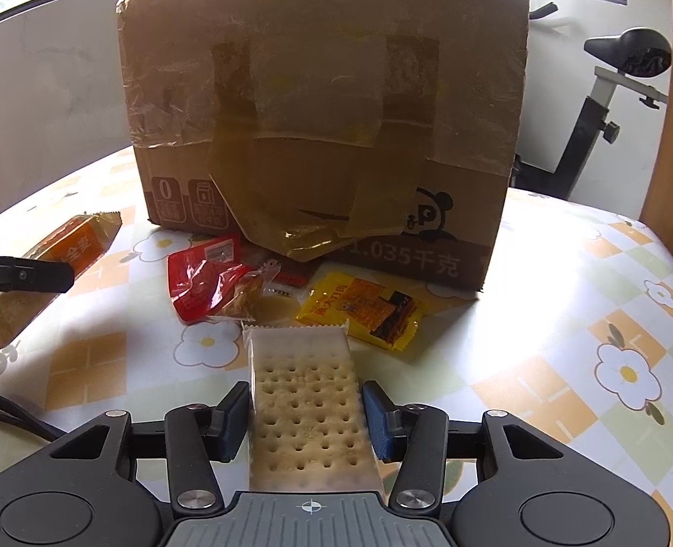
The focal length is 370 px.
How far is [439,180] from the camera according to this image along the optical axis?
19.1cm

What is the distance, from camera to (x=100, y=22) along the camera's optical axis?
28.22 inches

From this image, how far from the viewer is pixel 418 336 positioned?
0.636 ft

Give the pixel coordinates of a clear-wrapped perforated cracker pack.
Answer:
(307, 403)

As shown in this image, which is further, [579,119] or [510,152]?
[579,119]

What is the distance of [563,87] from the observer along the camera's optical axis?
2.777ft

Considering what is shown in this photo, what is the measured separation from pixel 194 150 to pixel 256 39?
9.3cm

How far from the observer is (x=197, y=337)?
0.19 meters

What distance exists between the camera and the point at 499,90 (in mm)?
155

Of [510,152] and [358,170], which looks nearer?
[510,152]

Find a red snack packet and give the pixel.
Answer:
(201, 282)

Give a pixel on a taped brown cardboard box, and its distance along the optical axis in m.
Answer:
[324, 104], 0.188 m

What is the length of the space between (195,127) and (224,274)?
0.339 feet

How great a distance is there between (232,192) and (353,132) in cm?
7.3

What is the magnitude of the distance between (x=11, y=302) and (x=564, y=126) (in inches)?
48.29

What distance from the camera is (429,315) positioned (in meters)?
0.21

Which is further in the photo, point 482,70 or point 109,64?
point 109,64

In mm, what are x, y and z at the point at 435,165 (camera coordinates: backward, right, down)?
(-187, 53, -57)

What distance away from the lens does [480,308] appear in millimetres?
218

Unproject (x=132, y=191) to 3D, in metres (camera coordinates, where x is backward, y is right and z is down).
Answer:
(-0.378, -0.233, -0.099)

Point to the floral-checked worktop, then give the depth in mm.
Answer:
(573, 329), 209 mm
